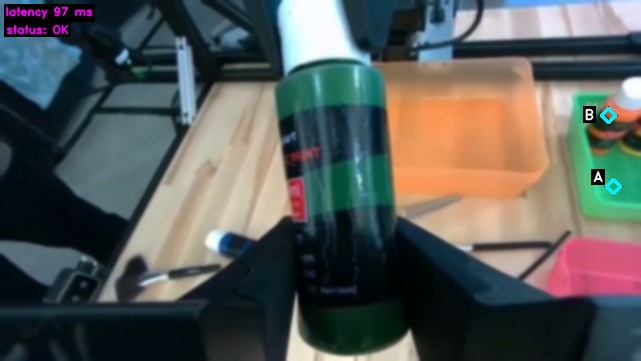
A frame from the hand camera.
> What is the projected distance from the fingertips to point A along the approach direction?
~25.6 cm
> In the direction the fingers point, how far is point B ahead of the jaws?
~26.4 cm
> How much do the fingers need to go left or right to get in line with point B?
Right 31.0 cm
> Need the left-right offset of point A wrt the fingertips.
Right 33.4 cm
